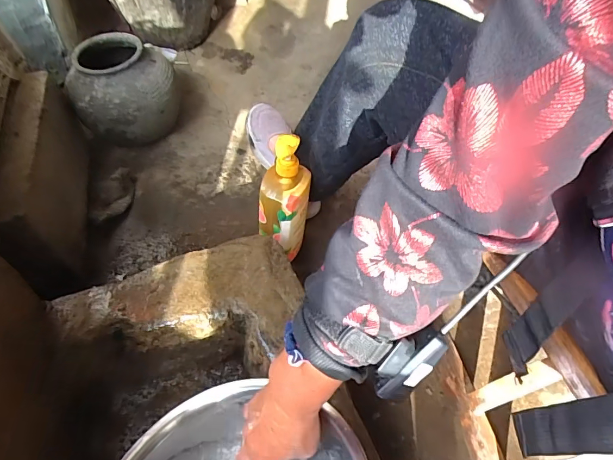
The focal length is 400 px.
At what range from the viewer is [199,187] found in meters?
0.86

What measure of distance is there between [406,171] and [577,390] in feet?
0.82

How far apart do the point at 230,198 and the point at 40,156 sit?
13.51 inches

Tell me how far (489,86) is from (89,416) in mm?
614

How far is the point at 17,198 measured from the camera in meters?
0.58

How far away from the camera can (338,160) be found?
56.7cm

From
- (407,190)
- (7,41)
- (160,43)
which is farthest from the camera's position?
(160,43)

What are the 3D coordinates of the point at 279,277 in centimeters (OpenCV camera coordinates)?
(-3.9, 6.8, 56.7)

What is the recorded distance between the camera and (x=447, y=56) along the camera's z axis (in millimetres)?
372

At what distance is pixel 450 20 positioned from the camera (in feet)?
1.25

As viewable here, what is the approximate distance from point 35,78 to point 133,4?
404 mm

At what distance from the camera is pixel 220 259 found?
1.914 ft

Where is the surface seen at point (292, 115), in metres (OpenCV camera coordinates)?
(-0.038, -0.299, 1.038)

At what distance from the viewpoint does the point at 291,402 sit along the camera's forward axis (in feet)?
1.08

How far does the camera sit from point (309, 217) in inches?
32.50

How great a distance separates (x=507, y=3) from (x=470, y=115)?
0.05 meters

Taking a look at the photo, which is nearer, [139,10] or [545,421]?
[545,421]

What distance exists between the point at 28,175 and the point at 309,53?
0.90m

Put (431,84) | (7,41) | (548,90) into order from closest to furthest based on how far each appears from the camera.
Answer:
(548,90) < (431,84) < (7,41)

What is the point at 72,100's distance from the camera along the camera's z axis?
873mm

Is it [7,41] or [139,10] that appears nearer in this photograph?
[7,41]

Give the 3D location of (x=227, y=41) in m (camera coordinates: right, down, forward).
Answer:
(-0.250, -0.600, 1.268)

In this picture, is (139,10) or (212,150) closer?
(212,150)
